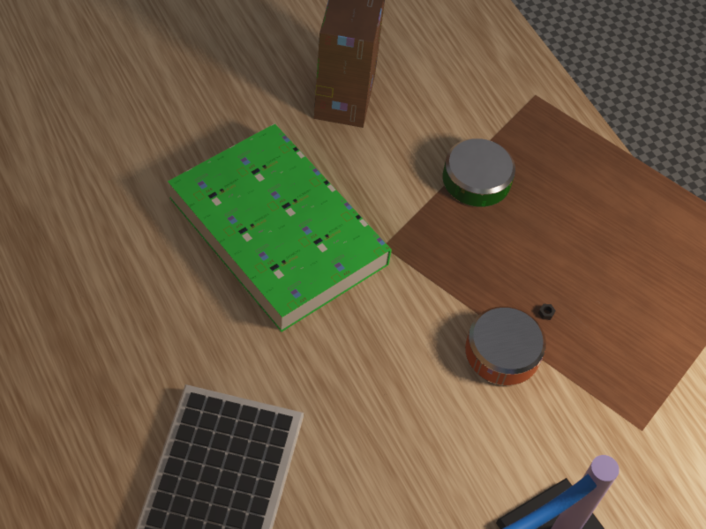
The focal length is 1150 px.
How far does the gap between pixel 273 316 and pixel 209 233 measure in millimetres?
125

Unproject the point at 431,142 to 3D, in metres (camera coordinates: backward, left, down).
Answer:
(-1.445, -0.098, -0.153)

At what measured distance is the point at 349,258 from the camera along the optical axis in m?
1.301

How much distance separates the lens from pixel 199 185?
134.2 cm

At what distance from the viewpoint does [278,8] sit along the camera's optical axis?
1553 millimetres

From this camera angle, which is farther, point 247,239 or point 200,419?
point 247,239

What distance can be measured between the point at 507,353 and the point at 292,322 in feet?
0.789

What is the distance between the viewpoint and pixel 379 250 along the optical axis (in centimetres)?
131.0

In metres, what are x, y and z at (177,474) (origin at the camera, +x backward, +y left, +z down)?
(-1.164, 0.177, 0.213)

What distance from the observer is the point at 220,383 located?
4.074 feet

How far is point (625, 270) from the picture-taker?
1.360 meters

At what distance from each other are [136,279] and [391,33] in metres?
0.501

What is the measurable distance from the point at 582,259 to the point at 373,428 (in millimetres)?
337

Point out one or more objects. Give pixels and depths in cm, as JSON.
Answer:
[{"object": "box", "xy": [347, 60], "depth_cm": 135.4}]

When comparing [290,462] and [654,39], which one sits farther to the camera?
[654,39]

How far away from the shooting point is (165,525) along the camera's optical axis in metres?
1.134

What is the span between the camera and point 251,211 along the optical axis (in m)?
1.327

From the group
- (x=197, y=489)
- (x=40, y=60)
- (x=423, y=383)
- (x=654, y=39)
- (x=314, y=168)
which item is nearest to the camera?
(x=197, y=489)
